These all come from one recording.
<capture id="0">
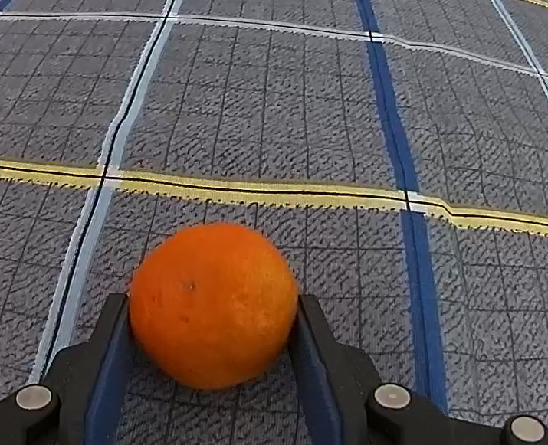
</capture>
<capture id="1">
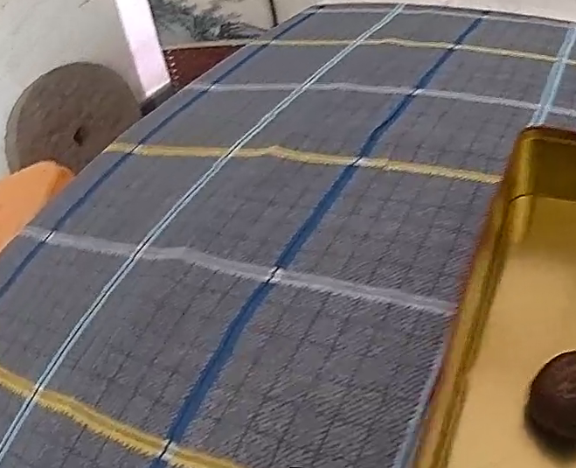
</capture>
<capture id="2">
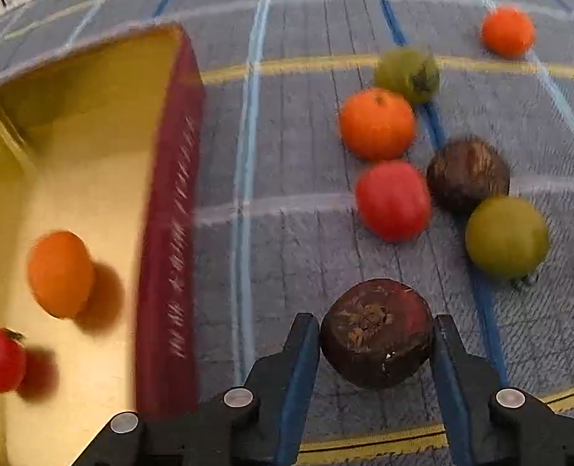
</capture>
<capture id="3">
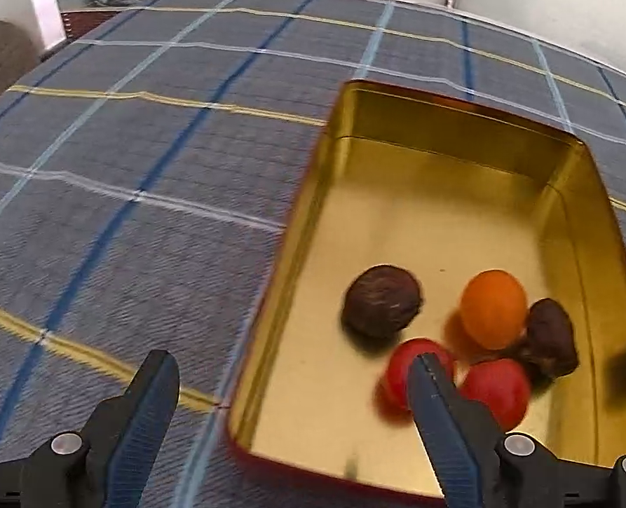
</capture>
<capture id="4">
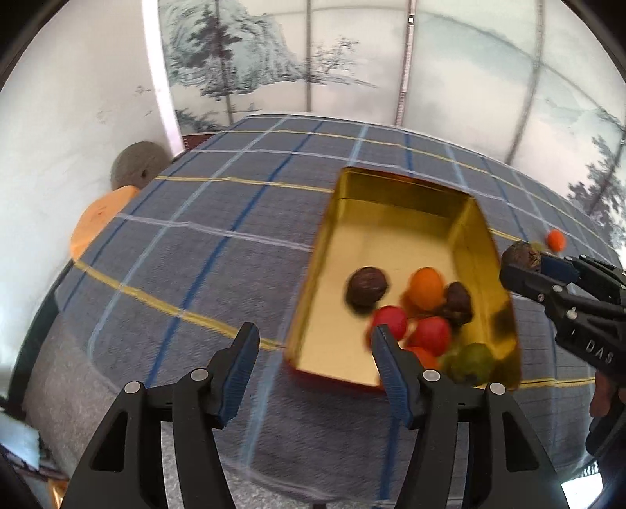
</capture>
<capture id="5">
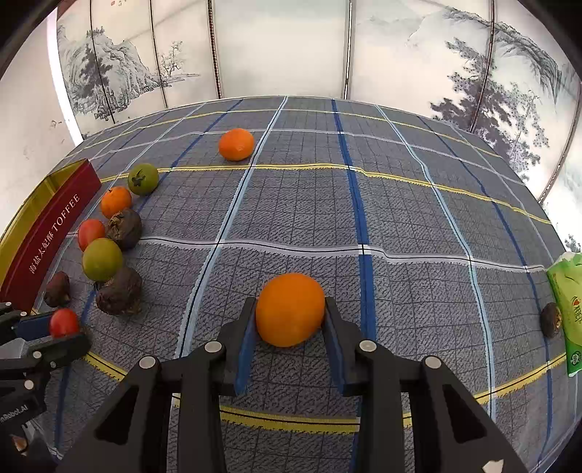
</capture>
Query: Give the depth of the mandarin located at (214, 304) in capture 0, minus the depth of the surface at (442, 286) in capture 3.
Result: -129 millimeters
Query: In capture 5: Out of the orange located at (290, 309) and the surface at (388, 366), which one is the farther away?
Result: the orange located at (290, 309)
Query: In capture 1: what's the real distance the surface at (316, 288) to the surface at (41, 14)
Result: ~1569 millimeters
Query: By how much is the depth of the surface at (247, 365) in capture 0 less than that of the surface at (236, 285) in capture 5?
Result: 36 millimeters
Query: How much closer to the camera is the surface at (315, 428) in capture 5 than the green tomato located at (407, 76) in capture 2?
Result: 99 millimeters
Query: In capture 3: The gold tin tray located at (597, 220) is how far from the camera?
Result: ~219 millimeters
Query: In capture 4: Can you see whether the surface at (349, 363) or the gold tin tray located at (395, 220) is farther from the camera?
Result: the gold tin tray located at (395, 220)
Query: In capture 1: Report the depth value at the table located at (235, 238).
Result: ~321 millimeters
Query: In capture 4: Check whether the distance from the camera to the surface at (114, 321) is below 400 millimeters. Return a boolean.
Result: true
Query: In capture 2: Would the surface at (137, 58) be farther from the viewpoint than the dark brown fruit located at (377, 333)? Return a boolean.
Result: true
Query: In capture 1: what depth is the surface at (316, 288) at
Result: ~274 millimeters
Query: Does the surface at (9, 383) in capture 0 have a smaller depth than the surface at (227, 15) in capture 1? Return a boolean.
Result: true
